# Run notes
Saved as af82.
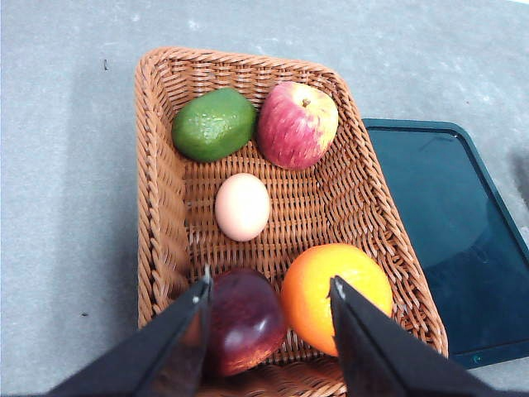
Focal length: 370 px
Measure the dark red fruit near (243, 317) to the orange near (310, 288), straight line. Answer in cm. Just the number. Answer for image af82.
5.1
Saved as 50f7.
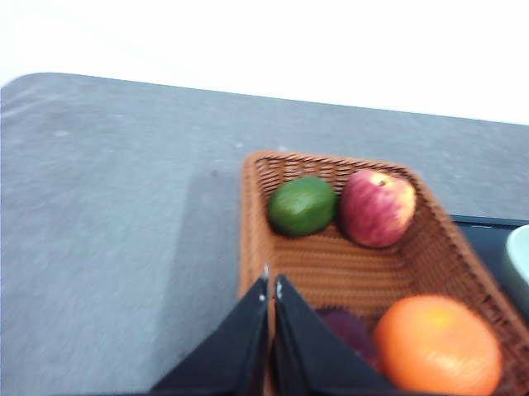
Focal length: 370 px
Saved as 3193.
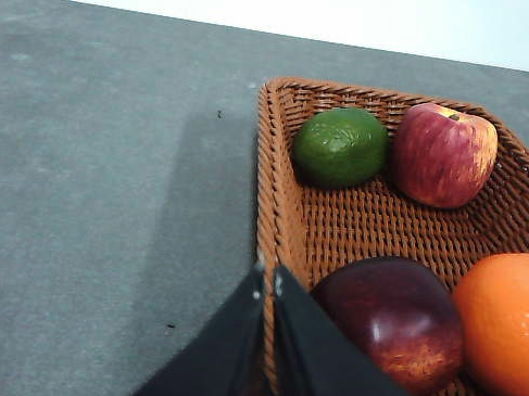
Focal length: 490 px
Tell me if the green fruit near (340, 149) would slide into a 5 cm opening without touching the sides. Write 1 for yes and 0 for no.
0
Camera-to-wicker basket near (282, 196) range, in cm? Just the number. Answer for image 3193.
25.6
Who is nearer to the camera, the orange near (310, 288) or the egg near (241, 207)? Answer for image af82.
orange
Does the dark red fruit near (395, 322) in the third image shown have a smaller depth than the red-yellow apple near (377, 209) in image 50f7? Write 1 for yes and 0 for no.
1
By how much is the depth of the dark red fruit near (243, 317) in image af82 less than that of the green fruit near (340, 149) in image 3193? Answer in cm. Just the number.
11.5
